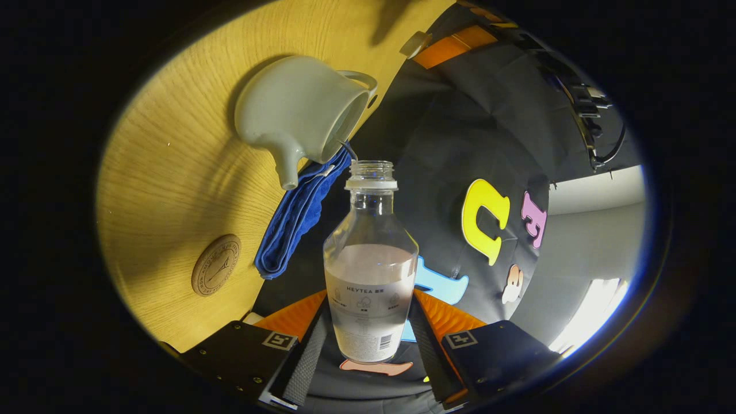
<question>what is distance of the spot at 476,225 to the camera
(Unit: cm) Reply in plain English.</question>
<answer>Seen from the camera, the spot at 476,225 lies at a depth of 59.7 cm.</answer>
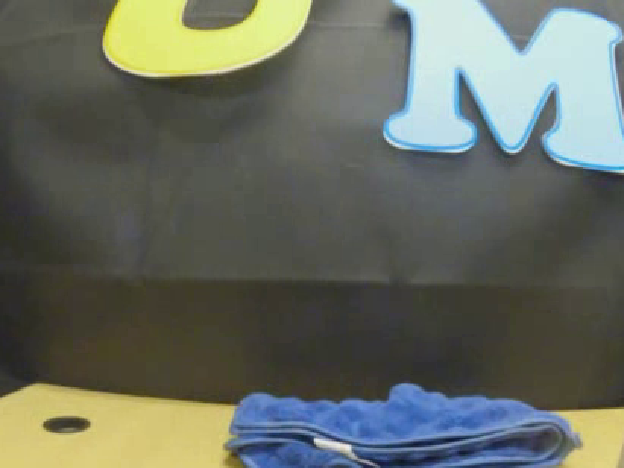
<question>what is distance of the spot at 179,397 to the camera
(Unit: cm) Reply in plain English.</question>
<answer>Seen from the camera, the spot at 179,397 lies at a depth of 59.3 cm.</answer>
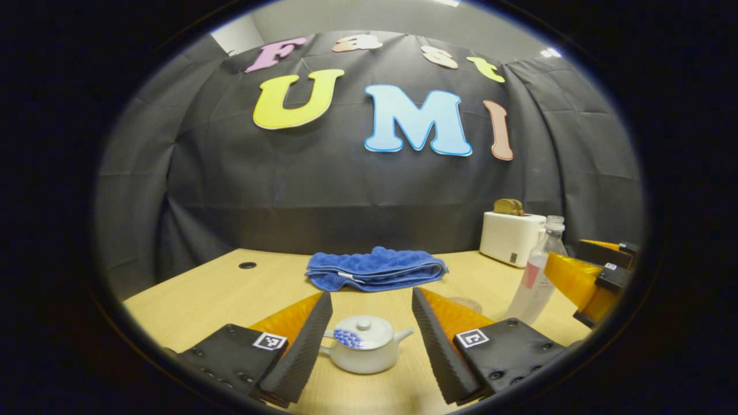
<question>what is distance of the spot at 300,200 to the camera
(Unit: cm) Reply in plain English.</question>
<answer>Seen from the camera, the spot at 300,200 lies at a depth of 55.1 cm.</answer>
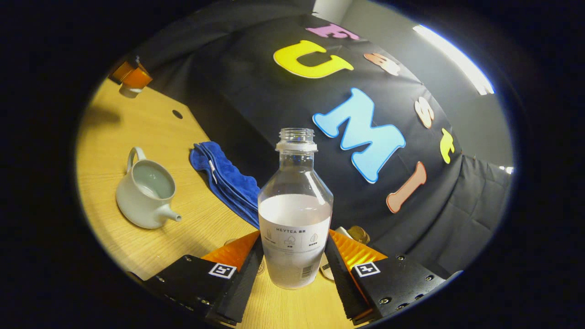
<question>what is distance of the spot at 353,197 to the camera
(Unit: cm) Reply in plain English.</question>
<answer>Seen from the camera, the spot at 353,197 lies at a depth of 50.6 cm.</answer>
